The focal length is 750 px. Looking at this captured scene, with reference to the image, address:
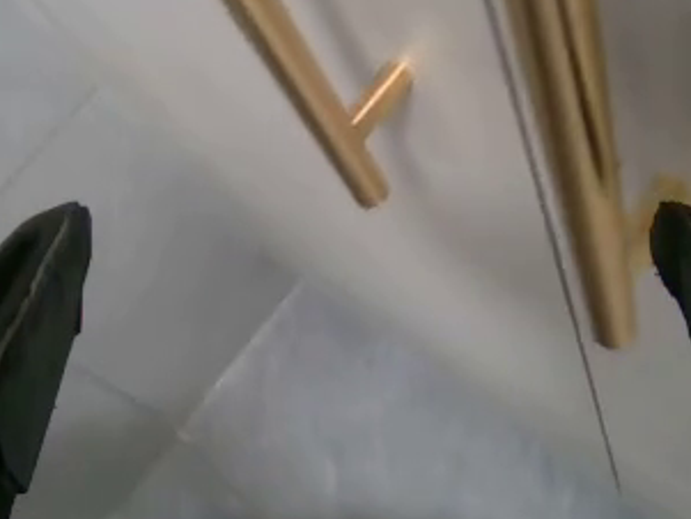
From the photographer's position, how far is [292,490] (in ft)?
2.583

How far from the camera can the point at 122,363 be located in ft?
2.450

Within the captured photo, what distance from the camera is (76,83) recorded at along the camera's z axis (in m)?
0.555

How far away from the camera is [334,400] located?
80.0 centimetres

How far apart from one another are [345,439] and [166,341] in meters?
0.211

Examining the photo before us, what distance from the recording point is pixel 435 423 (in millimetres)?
746

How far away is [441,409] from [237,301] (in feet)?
0.803

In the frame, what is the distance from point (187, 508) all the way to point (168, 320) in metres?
0.228

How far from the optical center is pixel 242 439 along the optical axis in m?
0.832

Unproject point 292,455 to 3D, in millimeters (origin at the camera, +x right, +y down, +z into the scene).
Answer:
(-56, 208, 800)

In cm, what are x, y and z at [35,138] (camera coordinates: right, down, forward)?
(-23.9, -9.3, 56.7)

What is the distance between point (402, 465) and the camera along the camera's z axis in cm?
74.5

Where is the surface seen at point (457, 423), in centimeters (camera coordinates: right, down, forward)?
(10.9, 15.9, 73.6)

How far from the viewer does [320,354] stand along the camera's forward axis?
825 millimetres

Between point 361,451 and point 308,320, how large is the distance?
0.159 m

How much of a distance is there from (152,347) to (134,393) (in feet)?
0.192

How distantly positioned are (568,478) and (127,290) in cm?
43.7

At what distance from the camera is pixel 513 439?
0.712 meters
